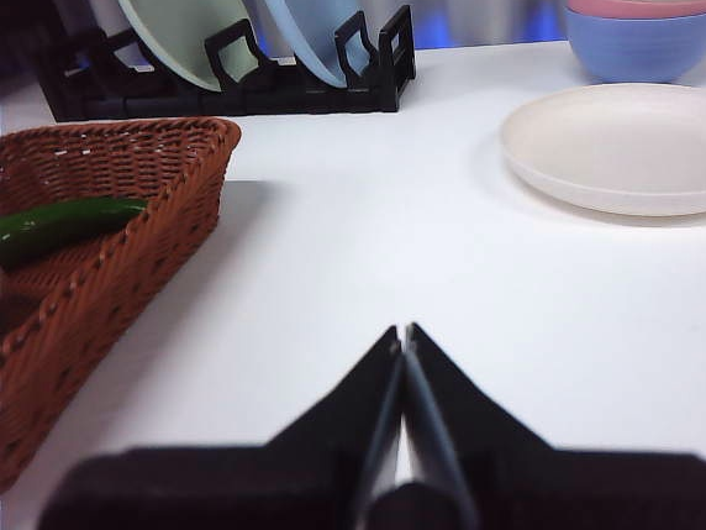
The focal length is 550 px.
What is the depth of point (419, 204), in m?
0.412
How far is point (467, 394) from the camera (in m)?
0.094
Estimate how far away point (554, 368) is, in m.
0.265
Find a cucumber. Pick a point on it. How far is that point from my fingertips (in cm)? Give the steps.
Where the fingertips would meet: at (409, 365), depth ≈ 12.3 cm
Cucumber: at (62, 227), depth ≈ 35.8 cm
Ahead = object depth − fingertip depth = 35.8 − 12.3 = 23.5 cm
Right of the fingertips ≈ -22.0 cm
Down from the fingertips ≈ -3.2 cm
Total distance = √(ahead² + right² + down²) = √(23.5² + (-22.0)² + (-3.2)²) = 32.3 cm
